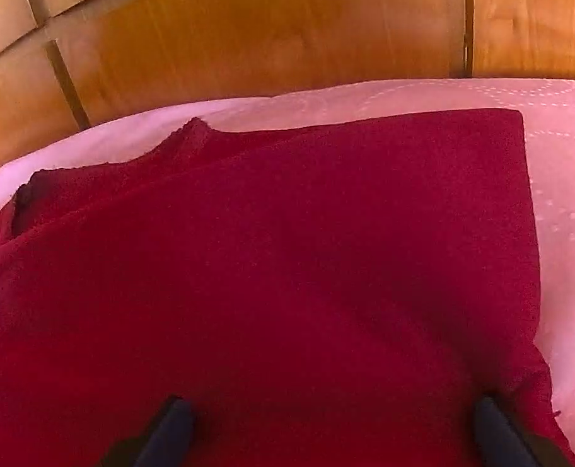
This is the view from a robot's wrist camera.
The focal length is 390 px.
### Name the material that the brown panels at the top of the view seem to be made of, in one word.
Wood

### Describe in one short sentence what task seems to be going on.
The gripper seems to be handling or folding a piece of cloth.

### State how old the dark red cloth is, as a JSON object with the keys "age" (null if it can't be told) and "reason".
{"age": null, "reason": "The photo doesn't show how old the cloth is."}

### Tell me the distance between the camera and the surface at (358, 174). No need to be exact.
The surface at (358, 174) sits about 14 cm away.

### Could you estimate how far the spot at (268, 288) is from the camera? No need to be exact.
13 cm.

### please estimate depth for the surface at (149, 353)
No need to be exact.
It's 12 cm away.

### Find out if the surface at (140, 113) is farther than 20 cm from the camera
yep

